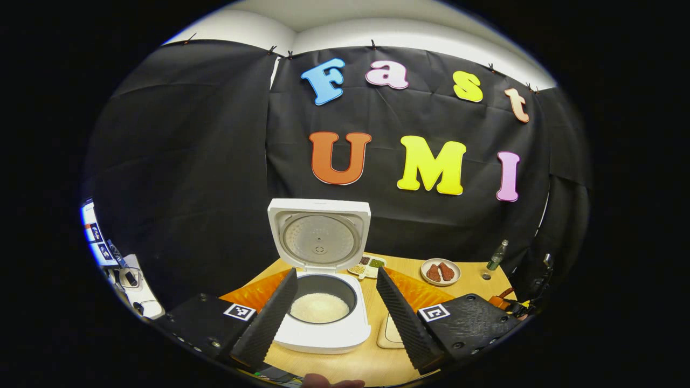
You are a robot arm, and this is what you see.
The camera sees the lid seen at (319, 234) at a depth of 393 mm.
The camera sees the divided dish seen at (367, 265) at a depth of 665 mm.
The camera sees the plate seen at (440, 271) at a depth of 588 mm.
The camera sees the spot at (221, 170) at a depth of 644 mm.
The camera sees the spot at (377, 124) at a depth of 738 mm.
The camera sees the spot at (397, 118) at a depth of 706 mm.
